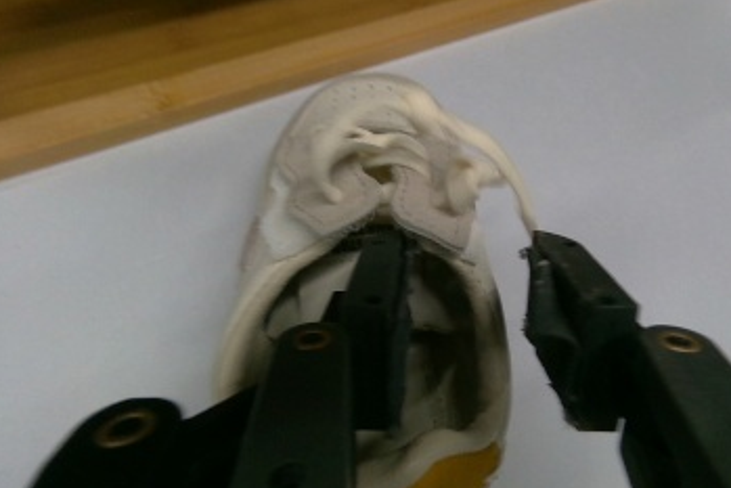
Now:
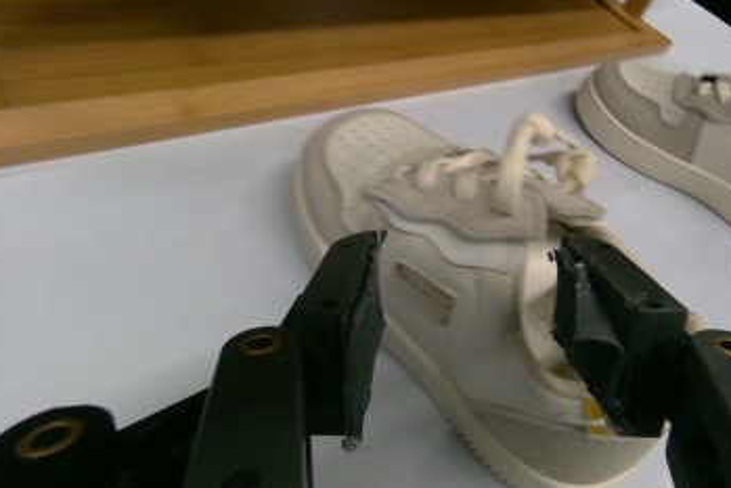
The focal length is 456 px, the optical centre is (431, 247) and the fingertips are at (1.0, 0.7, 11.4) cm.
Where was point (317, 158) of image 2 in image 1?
[282, 143]
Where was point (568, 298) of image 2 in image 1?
[534, 294]
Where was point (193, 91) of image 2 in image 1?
[172, 80]
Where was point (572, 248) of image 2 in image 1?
[540, 245]
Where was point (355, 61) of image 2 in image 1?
[347, 23]
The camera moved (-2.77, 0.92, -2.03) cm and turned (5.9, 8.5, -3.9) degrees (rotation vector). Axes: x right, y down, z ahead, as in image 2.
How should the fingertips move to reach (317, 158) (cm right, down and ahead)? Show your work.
Match in image 1: (282, 143)
Lens distortion: small
Without the rotation = (282, 143) rotated by (-5.9, -8.5, 3.9) degrees = (213, 174)
Disparity in x = 213 - 317 = -104 px
Pixels from centre = 213 - 431 = -218 px
Depth = (focal length · move right - pixels from centre · move ahead) / disparity = (456 · (-2.77) - (-218) · (-2.03)) / (-104) = (-1263.12 - 442.54) / (-104) = -1705.66 / (-104) = 16.4 cm
Right of the camera = (x - centre x) · depth / focal length = (317 - 431) · 16.4 / 456 = -4.1 cm
Down from the camera = (y - centre y) · depth / focal length = (158 - 247) · 16.4 / 456 = -3.2 cm
Offset = (right, down, depth) - fingertips = (-4.1, -3.2, 16.4) - (1.0, 0.7, 11.4) = (-5.1, -3.9, 5.0) cm
Would closing now pinch that exact spot? no
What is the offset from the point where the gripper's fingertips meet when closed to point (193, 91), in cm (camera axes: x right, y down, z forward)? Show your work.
Match in image 1: (172, 80)
Lens distortion: small
Without the rotation = (172, 80) rotated by (-5.9, -8.5, 3.9) degrees = (97, 97)
Disparity in x = 97 - 193 = -96 px
Pixels from centre = 97 - 431 = -334 px
Depth = (focal length · move right - pixels from centre · move ahead) / disparity = (456 · (-2.77) - (-334) · (-2.03)) / (-96) = (-1263.12 - 678.02) / (-96) = -1941.14 / (-96) = 20.2 cm
Right of the camera = (x - centre x) · depth / focal length = (193 - 431) · 20.2 / 456 = -10.5 cm
Down from the camera = (y - centre y) · depth / focal length = (91 - 247) · 20.2 / 456 = -6.9 cm
Offset = (right, down, depth) - fingertips = (-10.5, -6.9, 20.2) - (1.0, 0.7, 11.4) = (-11.5, -7.6, 8.8) cm
Would closing now pinch that exact spot? no
